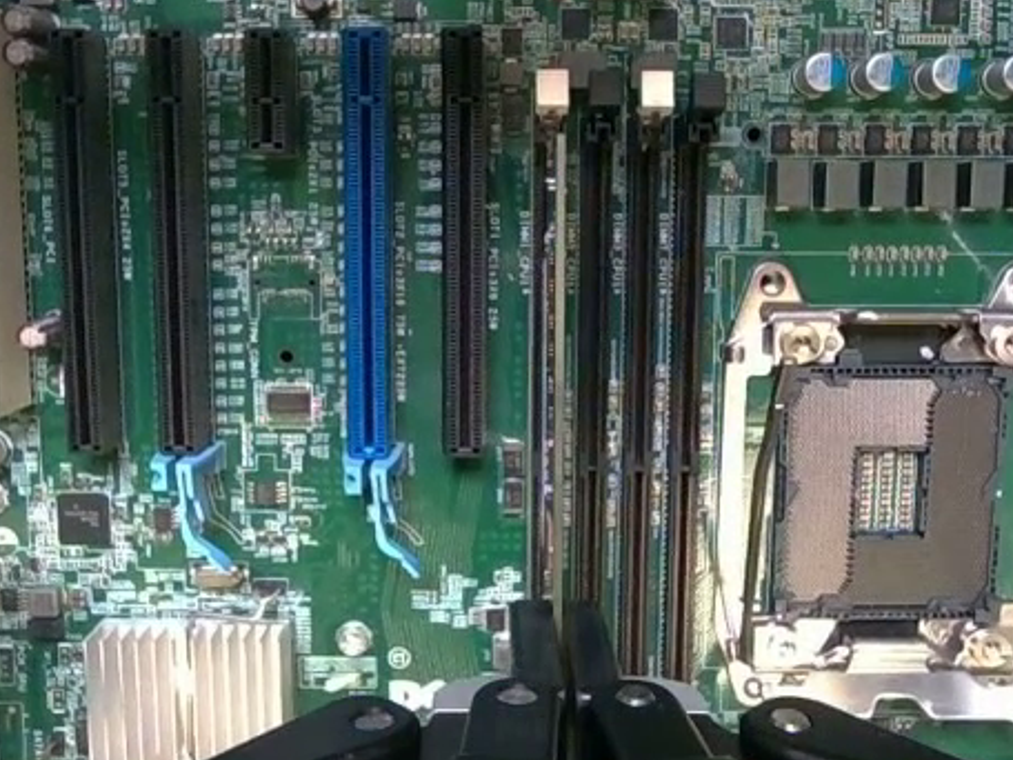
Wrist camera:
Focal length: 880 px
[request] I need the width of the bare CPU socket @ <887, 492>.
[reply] about 1.9 in
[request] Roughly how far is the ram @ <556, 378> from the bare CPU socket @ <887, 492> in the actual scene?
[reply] about 3.2 in
